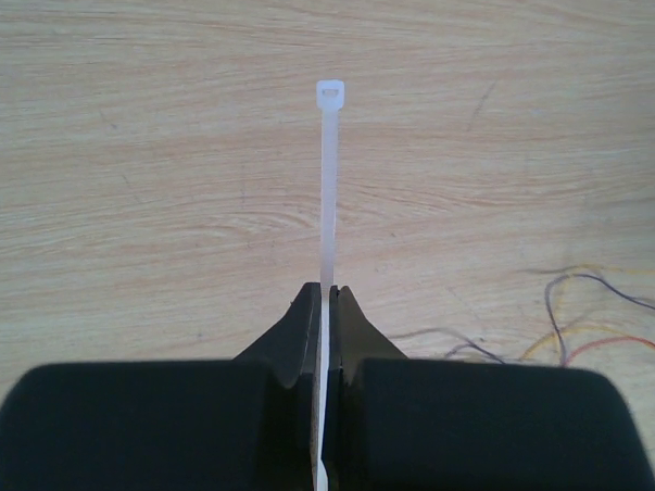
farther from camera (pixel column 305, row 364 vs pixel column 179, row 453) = pixel column 305, row 364
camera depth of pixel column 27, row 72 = 27.6 centimeters
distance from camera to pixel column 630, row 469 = 2.9 centimeters
